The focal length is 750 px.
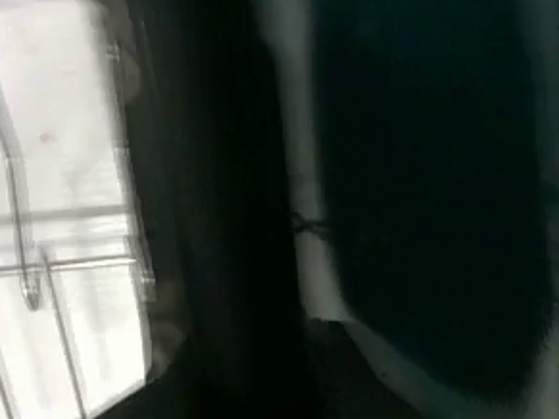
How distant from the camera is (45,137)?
283 millimetres

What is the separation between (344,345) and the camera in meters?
0.122

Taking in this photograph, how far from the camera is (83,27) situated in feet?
0.884

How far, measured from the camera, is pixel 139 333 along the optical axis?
31.4 cm

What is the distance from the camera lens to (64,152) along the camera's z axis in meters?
0.285

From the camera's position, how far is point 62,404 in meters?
0.326

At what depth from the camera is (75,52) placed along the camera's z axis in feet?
0.894

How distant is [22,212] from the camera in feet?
0.963
